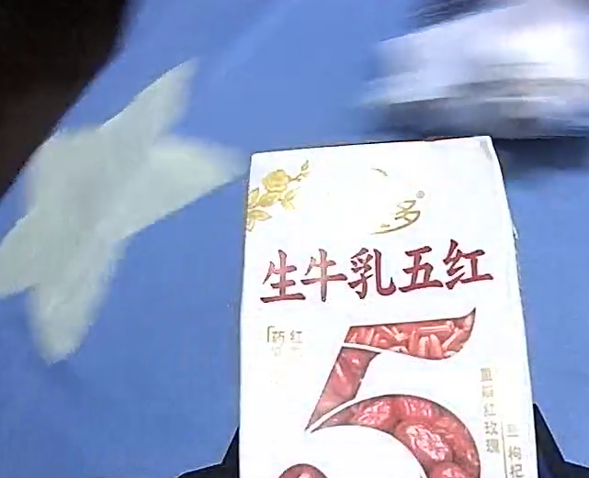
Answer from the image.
From where the picture was taken, the surface at 368,306 is about 98 millimetres away.
In this image, the depth of the surface at 534,254 is roughly 233 millimetres.
Out of the surface at 263,42 and the surface at 574,41, closest to the camera is the surface at 574,41.
Measured in 3D, the distance from the surface at 574,41 to the surface at 413,458 is 235 millimetres.
Seen from the camera, the surface at 304,85 lies at a depth of 346 millimetres.
Seen from the camera, the surface at 413,458 lies at a depth of 85 millimetres.
